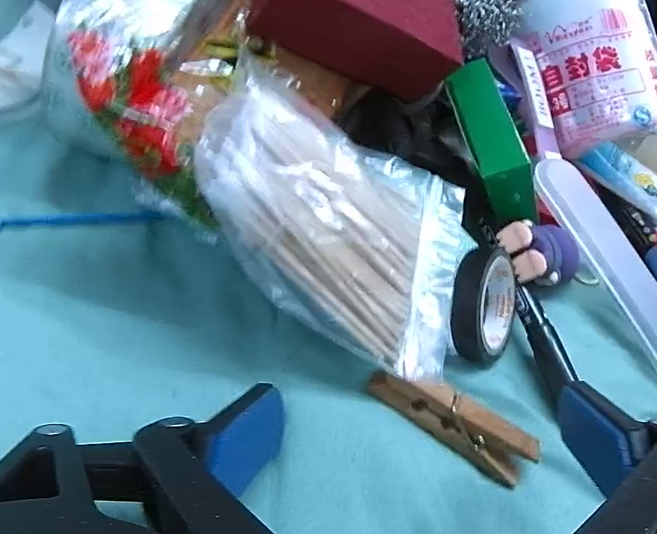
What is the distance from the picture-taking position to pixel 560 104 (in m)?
0.29

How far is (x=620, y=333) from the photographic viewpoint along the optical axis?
24.5 centimetres

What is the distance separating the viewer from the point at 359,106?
0.23 m

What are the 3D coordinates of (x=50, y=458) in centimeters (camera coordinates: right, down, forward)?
(-5.2, 3.4, 9.0)

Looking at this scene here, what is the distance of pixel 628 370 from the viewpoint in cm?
23.0

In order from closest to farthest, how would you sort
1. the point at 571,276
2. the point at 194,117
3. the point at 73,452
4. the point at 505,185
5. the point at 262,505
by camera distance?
the point at 73,452, the point at 262,505, the point at 194,117, the point at 505,185, the point at 571,276

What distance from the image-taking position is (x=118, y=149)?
153 mm

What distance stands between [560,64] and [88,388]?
11.23 inches

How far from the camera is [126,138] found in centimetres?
15.0

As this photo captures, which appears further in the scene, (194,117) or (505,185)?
(505,185)

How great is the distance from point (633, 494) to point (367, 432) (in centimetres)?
10.8

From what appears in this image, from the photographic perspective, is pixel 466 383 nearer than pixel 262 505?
No

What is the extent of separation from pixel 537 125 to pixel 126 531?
0.28 meters

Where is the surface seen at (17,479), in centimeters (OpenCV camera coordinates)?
(-5.7, 3.7, 8.5)

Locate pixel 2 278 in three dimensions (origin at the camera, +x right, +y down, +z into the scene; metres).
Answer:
(-0.112, 0.004, 0.170)

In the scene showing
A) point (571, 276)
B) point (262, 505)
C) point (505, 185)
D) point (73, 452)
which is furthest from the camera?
point (571, 276)

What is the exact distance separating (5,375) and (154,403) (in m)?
0.05

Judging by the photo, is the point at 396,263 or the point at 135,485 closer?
the point at 135,485

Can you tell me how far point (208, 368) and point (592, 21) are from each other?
26.8cm

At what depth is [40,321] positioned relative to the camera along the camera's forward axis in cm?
16.4

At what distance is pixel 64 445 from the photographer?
0.09 meters

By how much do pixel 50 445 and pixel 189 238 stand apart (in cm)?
12.2

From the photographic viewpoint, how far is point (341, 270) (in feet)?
0.53
